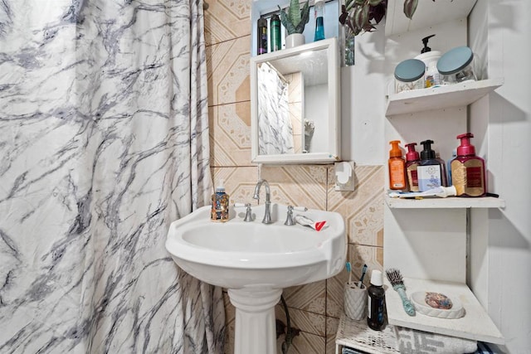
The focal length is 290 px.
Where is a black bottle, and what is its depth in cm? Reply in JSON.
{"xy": [376, 302], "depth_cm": 91.0}
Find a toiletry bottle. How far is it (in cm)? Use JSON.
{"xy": [468, 169], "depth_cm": 79.4}
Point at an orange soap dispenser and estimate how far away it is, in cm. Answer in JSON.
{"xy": [397, 167], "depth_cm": 93.1}
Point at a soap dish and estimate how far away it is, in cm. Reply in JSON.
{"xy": [436, 312], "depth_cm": 77.0}
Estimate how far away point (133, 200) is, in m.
0.975
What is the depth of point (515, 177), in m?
0.757
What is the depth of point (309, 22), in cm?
115.1
